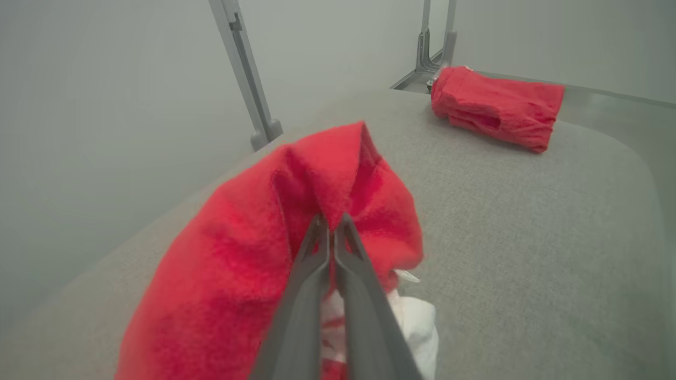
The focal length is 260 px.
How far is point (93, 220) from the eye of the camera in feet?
1.601

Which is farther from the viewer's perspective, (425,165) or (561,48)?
(561,48)

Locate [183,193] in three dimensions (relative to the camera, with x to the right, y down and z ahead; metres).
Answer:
(-0.364, 0.008, 0.615)

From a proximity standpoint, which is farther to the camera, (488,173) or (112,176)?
(112,176)

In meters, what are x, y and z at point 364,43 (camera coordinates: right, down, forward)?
(0.089, -0.505, 0.925)

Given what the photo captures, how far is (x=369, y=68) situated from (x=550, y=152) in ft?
2.655

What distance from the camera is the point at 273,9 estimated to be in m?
0.623

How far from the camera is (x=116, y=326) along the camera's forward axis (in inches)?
7.83

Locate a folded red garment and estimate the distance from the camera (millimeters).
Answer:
(497,106), 308 millimeters

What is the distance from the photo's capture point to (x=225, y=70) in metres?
0.591

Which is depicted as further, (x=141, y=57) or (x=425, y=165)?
(x=141, y=57)

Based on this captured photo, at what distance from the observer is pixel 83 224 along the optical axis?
0.475 m

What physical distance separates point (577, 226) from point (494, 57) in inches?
42.07

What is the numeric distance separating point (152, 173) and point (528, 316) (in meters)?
0.653

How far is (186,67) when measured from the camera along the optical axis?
0.526 m

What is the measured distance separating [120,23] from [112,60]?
62 mm

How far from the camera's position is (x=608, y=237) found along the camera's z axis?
0.773ft

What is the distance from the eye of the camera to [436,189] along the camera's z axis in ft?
0.946
